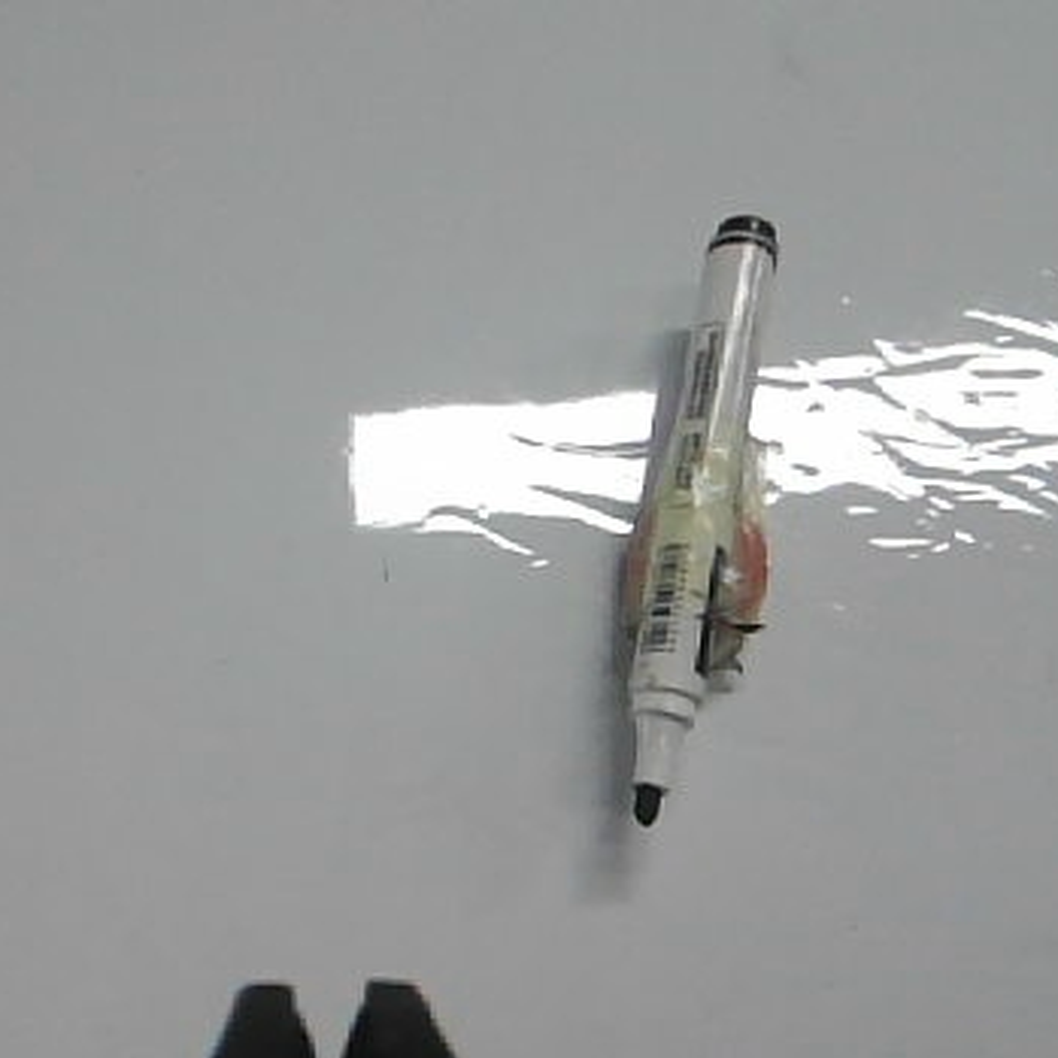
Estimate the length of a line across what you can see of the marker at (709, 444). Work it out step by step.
Real size ≈ 12.0 cm
Edge pixels: (677, 768), (732, 219)
Size in pixels = √((732 − 677)² + (768 − 219)²) = 552 px
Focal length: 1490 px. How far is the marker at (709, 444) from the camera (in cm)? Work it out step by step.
Depth = focal length × real size ÷ size in pixels = 1490 × 12.0 ÷ 552 = 32.4 cm
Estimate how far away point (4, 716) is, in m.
0.313
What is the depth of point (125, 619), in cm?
32.1
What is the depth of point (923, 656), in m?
0.320
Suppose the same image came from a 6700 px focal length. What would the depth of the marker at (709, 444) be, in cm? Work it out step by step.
Depth = focal length × real size ÷ size in pixels = 6700 × 12.0 ÷ 552 = 145.7 cm
